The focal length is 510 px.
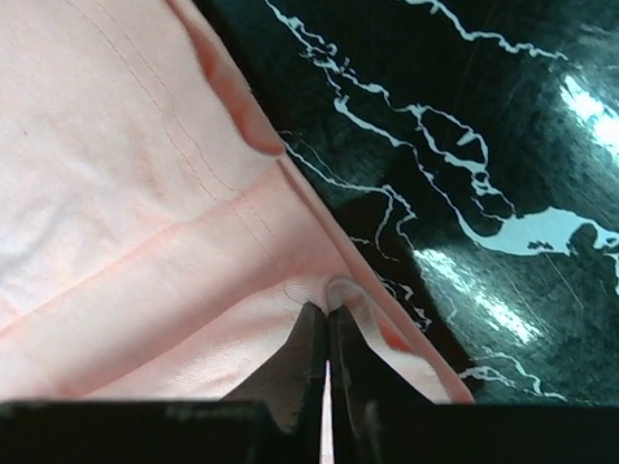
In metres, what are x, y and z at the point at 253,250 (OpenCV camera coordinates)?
(-0.019, 0.006, 0.174)

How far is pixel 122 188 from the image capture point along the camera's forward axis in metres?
0.18

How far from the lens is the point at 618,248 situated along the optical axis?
0.450 feet

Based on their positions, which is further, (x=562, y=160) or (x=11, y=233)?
(x=11, y=233)

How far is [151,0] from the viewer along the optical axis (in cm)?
14.8

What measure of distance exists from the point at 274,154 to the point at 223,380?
3.77 inches

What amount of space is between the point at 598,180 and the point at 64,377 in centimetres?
23.9

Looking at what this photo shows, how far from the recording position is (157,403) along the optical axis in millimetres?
35

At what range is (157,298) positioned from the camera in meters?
0.20

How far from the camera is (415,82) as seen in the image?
135 millimetres

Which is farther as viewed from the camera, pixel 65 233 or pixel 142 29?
pixel 65 233

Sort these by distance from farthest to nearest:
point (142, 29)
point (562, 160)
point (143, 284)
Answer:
1. point (143, 284)
2. point (142, 29)
3. point (562, 160)

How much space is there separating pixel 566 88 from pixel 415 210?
5.2cm

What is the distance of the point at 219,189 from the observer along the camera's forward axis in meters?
0.17

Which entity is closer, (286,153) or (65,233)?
(286,153)

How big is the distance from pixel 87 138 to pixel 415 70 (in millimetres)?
112

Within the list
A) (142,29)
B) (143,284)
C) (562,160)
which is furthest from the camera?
(143,284)

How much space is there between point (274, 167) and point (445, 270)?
6.3cm

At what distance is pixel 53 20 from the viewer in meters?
0.16

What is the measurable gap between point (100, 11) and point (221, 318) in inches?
4.32

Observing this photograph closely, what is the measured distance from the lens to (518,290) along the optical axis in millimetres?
153

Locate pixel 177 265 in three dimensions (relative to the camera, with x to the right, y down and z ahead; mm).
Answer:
(-48, 12, 188)

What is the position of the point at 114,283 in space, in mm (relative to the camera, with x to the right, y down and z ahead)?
(-77, 20, 204)
